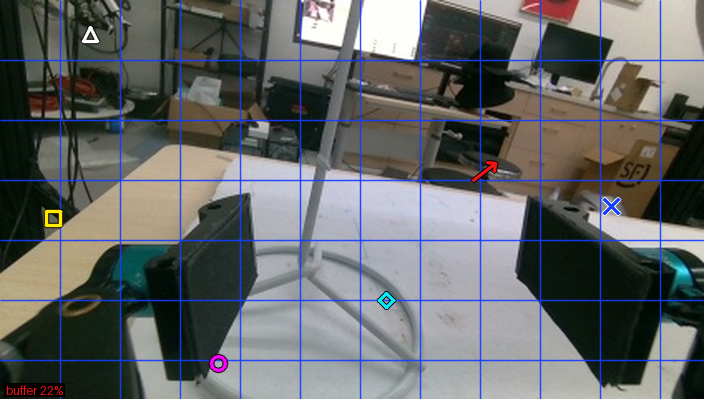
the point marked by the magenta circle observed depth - 17.1 centimeters
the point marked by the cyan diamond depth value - 24.2 centimeters
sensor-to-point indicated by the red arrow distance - 190.4 centimeters
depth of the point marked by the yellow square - 114.0 centimeters
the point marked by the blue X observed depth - 227.9 centimeters
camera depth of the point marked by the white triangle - 268.4 centimeters
